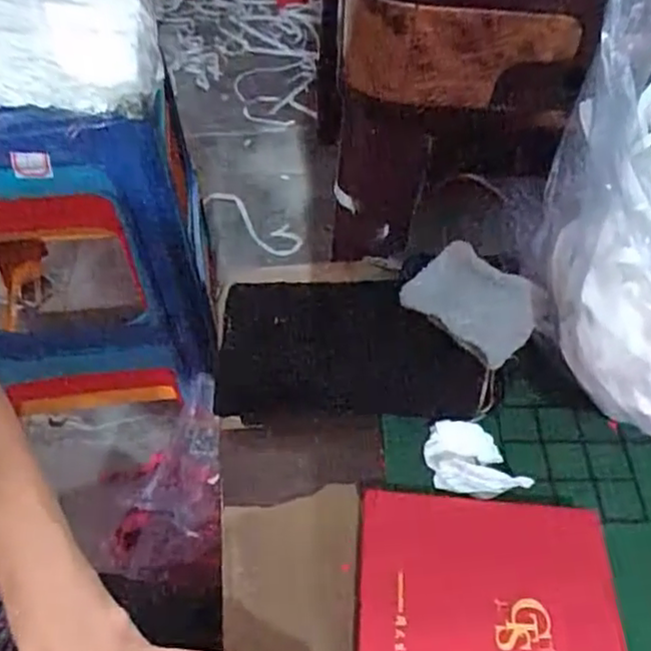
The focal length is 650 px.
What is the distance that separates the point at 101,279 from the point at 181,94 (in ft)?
2.172

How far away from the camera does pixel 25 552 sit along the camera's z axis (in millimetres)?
336

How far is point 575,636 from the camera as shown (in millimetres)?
354

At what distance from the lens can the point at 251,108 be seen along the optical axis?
1.498 meters

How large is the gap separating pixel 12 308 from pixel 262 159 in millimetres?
571

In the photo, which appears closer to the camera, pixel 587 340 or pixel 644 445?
pixel 587 340

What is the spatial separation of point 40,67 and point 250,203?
68.3 cm

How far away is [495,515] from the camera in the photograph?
391mm

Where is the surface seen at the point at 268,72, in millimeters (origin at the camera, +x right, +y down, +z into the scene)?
(-129, -574, 1486)

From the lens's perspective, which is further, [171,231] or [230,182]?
[230,182]

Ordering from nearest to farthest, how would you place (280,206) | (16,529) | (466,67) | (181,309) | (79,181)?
(16,529)
(466,67)
(79,181)
(181,309)
(280,206)

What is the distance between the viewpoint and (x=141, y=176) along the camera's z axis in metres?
0.665

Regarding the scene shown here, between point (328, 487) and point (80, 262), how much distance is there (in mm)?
779

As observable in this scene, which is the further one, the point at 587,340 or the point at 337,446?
the point at 337,446

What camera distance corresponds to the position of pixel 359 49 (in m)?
0.420

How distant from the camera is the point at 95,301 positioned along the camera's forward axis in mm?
1133

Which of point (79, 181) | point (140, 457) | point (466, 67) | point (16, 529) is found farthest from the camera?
point (140, 457)

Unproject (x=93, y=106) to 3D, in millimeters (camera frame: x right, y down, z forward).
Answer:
(-214, -202, 605)

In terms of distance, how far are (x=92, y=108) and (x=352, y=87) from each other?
28.8 centimetres

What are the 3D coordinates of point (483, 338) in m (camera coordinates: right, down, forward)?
(0.098, 0.008, 0.407)

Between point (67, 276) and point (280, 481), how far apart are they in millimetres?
796

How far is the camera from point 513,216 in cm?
51.8

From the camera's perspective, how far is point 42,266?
108.1 centimetres
